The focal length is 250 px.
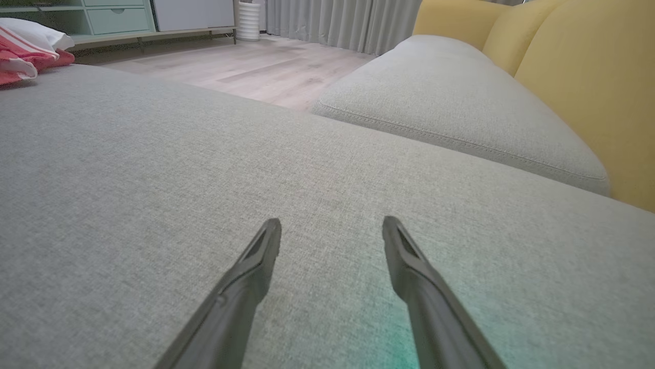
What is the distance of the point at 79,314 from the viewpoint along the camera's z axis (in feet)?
0.291

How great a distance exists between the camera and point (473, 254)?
0.443 ft

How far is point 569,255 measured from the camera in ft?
0.482

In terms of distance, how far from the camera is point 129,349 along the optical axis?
3.27 inches

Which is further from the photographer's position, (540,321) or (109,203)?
(109,203)

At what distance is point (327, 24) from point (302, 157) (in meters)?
3.775

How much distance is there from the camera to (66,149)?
16.4cm

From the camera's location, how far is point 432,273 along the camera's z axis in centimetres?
7.5

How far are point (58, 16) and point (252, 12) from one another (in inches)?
71.46

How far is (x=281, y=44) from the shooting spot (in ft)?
9.579

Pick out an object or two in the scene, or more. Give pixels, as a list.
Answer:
- garment [25, 51]

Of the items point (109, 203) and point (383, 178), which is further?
point (383, 178)

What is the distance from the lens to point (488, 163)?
0.258 metres

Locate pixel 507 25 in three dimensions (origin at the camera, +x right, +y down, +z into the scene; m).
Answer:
(1.093, -1.087, 1.474)

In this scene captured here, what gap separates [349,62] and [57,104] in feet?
9.014

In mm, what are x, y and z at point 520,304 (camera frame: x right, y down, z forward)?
(90, 47, 115)

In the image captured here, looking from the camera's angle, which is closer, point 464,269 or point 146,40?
point 464,269

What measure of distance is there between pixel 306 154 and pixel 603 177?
1.607 ft
